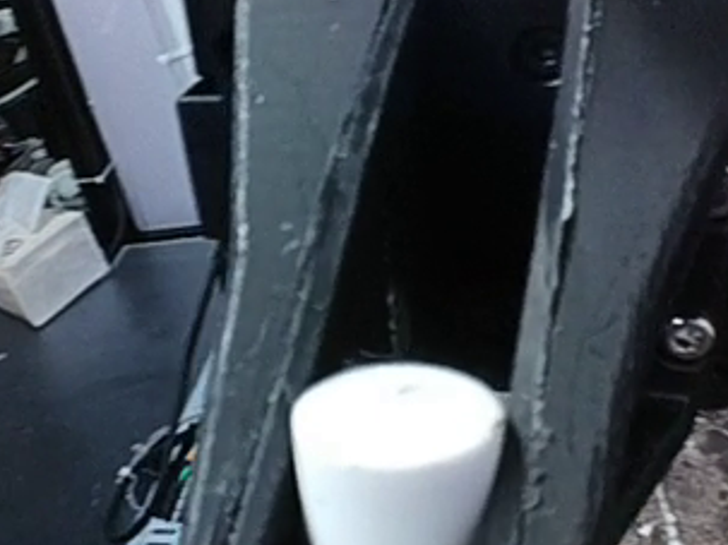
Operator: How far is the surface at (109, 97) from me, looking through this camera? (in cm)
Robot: Approximately 72.2 cm.
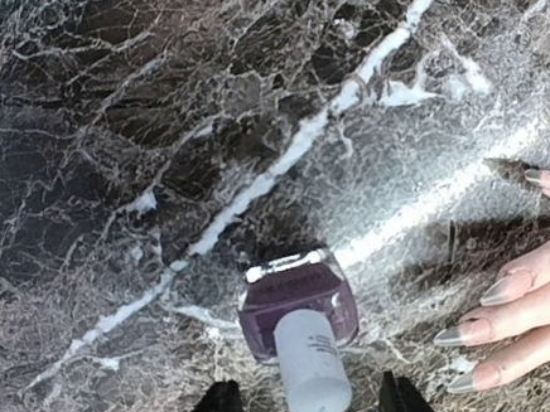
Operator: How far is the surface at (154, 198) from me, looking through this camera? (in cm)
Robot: Approximately 14.5 cm.
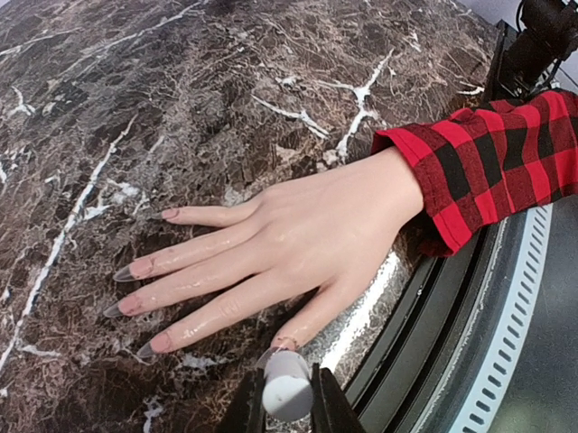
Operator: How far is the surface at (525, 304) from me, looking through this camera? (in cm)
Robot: Approximately 20.1 cm.
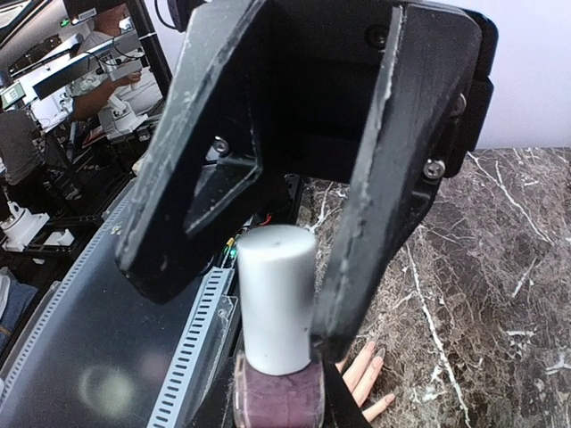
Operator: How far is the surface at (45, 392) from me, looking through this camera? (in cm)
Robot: Approximately 34.4 cm.
